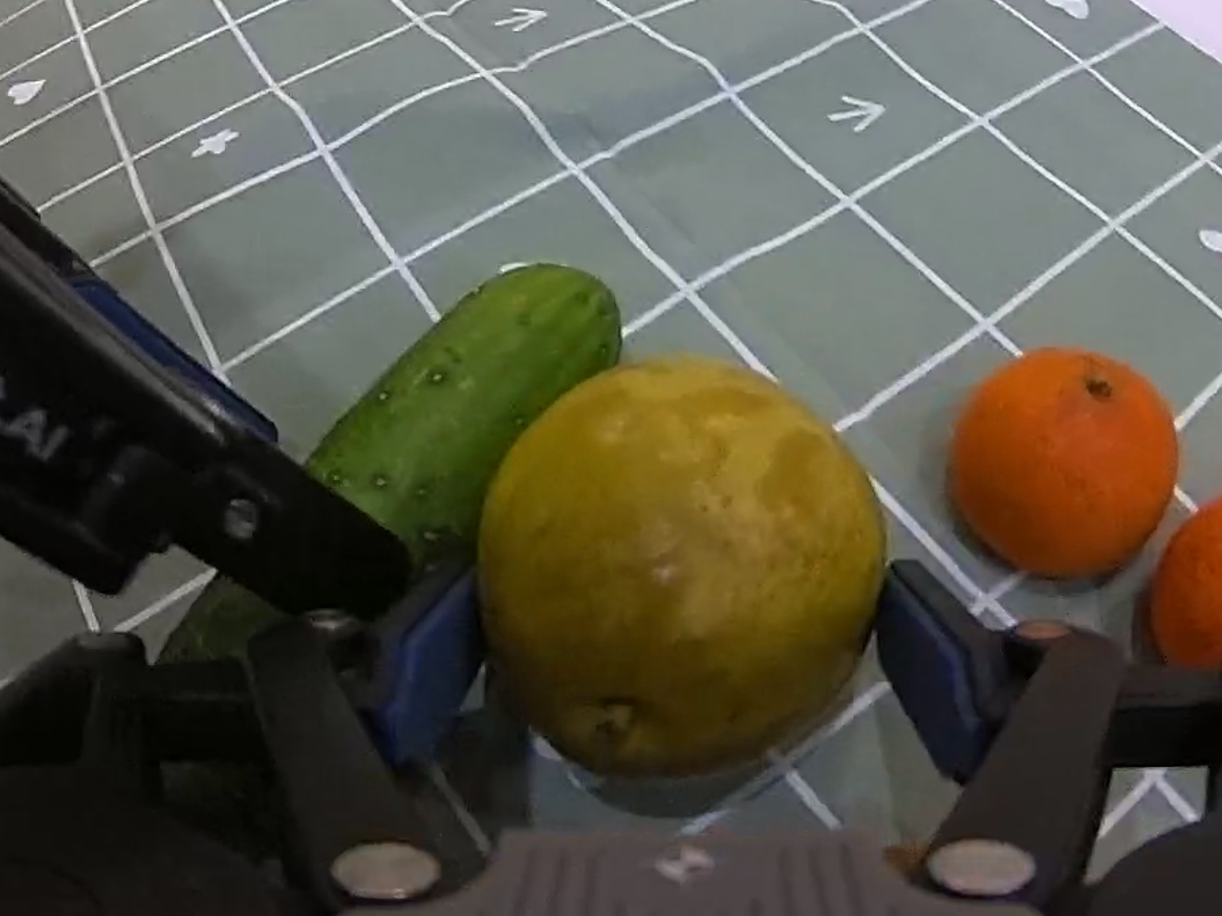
Operator: Quick check: how far is the cucumber at (459, 401) from the oranges at (1061, 461)?
Robot: 0.100 metres.
Operator: the depth at the oranges?
Robot: 0.165 metres.
Operator: Determine whether the yellow fruit is narrower than 0.08 metres. Yes or no?
Robot: Yes.
